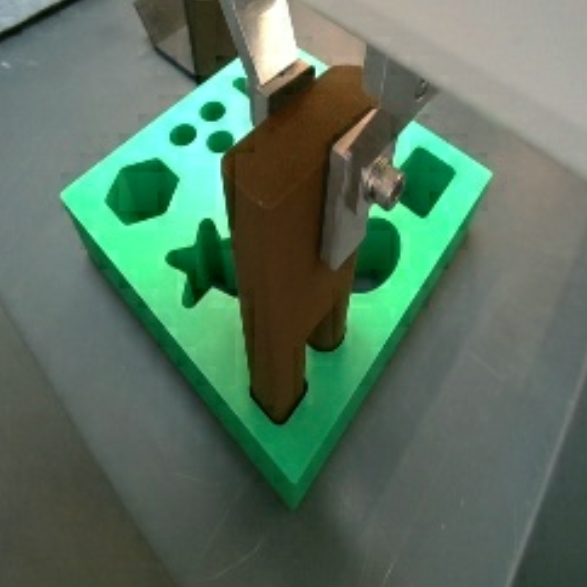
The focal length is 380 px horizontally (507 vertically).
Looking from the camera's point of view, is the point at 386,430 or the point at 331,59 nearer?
the point at 386,430

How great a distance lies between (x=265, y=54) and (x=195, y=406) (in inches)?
7.27

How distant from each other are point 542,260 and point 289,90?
0.28 metres

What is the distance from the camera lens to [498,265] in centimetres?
31.8

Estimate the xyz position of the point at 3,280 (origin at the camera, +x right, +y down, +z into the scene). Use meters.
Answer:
(-0.234, -0.008, 0.299)

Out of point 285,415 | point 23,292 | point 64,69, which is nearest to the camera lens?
point 285,415

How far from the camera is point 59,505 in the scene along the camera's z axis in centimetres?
19.9

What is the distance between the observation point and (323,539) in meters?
0.23

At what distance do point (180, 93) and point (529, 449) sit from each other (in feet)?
1.32

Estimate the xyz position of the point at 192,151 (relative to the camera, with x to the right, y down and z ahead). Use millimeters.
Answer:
(-79, -84, 295)

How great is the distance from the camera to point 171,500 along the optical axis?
0.759ft

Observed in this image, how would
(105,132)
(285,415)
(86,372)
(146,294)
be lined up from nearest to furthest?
(285,415) < (146,294) < (86,372) < (105,132)

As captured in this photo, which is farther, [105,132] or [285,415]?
[105,132]

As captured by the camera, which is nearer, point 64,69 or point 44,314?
point 44,314

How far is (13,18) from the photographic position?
458 mm

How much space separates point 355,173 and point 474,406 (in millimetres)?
199

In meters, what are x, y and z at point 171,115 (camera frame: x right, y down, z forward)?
(-0.103, -0.112, 0.314)

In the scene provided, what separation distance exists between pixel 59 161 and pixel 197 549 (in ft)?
1.00

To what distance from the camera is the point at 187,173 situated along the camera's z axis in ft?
0.93

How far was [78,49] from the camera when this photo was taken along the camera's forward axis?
445 mm

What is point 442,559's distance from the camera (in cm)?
22.2

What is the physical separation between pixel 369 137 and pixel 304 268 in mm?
45

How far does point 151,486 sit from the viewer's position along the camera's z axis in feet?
0.77
